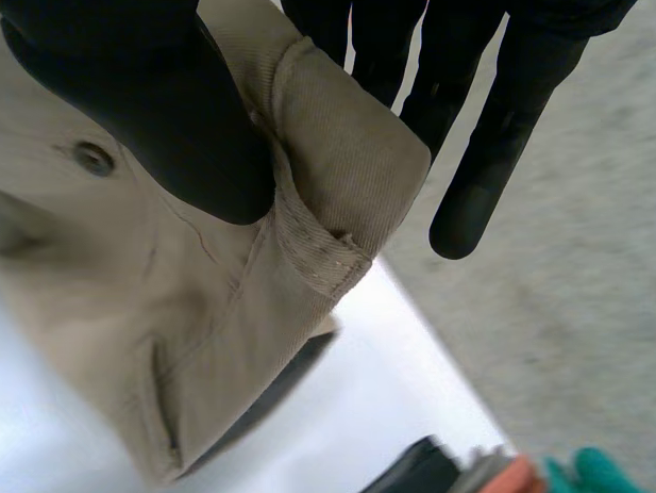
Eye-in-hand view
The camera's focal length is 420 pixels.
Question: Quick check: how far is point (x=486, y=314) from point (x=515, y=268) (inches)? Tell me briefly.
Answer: Straight-line distance, point (x=486, y=314) to point (x=515, y=268): 3.3 inches.

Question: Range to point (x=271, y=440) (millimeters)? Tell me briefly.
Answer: The range from the camera to point (x=271, y=440) is 359 millimeters.

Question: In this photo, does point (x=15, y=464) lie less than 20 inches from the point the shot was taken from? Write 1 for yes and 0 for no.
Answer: 1

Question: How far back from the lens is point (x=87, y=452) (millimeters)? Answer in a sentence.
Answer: Seen from the camera, point (x=87, y=452) lies at a depth of 265 millimeters.

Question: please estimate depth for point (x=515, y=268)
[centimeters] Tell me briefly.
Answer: The camera sees point (x=515, y=268) at a depth of 62.3 centimeters.

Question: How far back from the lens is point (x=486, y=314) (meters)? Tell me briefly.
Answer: Point (x=486, y=314) appears at a camera distance of 0.652 meters.

